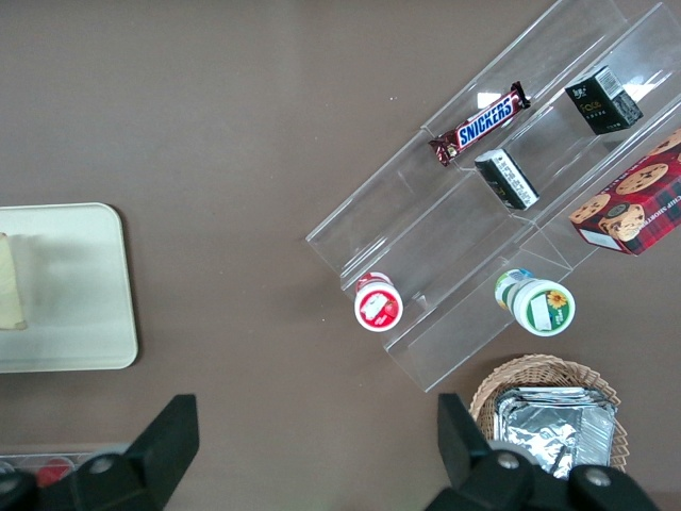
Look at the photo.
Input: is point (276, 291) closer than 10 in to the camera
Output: no
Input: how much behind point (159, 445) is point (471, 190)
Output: Close to 19.6 in.
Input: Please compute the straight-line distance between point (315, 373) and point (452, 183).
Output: Close to 14.0 in.
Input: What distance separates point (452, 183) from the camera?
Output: The camera is 23.9 in from point (452, 183).
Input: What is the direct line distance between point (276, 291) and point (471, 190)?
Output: Roughly 12.8 in in a straight line.
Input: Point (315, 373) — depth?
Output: Point (315, 373) sits about 25.9 in away.
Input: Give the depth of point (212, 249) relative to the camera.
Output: Its depth is about 24.9 in.
